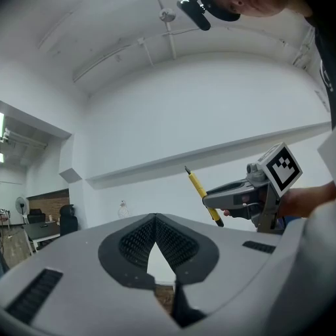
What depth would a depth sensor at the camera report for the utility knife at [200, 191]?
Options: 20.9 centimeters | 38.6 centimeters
20.9 centimeters
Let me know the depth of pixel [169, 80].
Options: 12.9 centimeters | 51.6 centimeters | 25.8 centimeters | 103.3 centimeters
103.3 centimeters
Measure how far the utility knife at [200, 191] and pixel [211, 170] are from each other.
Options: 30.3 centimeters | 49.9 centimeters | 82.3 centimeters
82.3 centimeters
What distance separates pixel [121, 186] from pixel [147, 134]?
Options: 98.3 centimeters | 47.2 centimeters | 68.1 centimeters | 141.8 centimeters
68.1 centimeters
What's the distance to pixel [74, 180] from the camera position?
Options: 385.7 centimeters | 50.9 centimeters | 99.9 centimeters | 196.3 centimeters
99.9 centimeters
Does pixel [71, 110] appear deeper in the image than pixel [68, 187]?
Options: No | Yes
No
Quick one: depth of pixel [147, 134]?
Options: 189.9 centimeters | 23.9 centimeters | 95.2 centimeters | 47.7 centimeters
95.2 centimeters
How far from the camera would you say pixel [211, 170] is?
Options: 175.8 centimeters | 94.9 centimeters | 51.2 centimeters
94.9 centimeters
